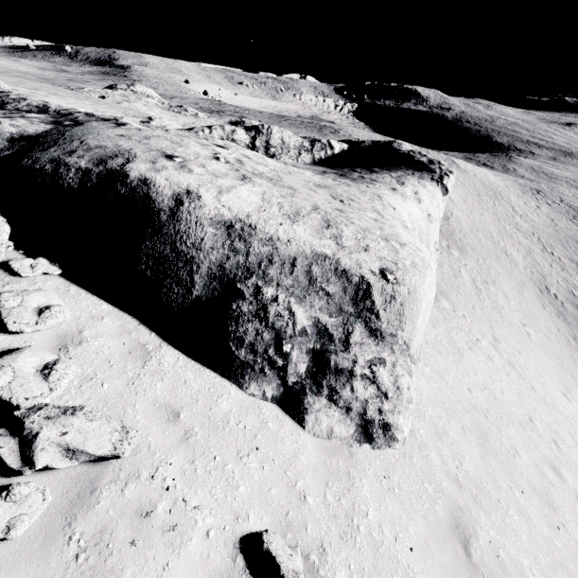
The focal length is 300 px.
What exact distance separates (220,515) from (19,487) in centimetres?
227

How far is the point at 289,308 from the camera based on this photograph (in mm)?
6280

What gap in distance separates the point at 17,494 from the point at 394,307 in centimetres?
665

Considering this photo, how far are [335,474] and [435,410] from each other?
190 inches

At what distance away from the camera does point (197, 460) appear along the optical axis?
4.40 m

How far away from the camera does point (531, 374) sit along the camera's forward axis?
1815 cm

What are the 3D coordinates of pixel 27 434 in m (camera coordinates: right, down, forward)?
(-3.03, 1.69, 3.52)

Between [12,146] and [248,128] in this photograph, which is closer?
[12,146]

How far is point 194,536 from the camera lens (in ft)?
12.0

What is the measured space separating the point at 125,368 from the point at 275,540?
11.3ft

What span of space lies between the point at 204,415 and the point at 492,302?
28.6 metres

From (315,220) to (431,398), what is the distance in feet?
21.1

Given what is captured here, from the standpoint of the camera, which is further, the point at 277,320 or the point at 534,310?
the point at 534,310

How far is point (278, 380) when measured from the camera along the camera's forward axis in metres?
6.00

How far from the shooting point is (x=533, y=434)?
10.8 metres

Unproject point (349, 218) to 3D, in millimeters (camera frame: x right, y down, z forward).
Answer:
(1652, -1904, 8243)

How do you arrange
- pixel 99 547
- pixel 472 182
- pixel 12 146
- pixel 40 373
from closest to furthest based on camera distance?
pixel 99 547
pixel 40 373
pixel 12 146
pixel 472 182

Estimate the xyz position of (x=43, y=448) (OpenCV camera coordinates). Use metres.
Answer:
(-2.81, 1.83, 3.46)

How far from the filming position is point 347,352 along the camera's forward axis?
639cm

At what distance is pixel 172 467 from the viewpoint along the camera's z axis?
13.7ft

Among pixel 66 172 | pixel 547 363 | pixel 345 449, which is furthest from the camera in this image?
pixel 547 363

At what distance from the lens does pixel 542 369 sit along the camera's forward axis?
20.6 m

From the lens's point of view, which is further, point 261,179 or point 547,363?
point 547,363
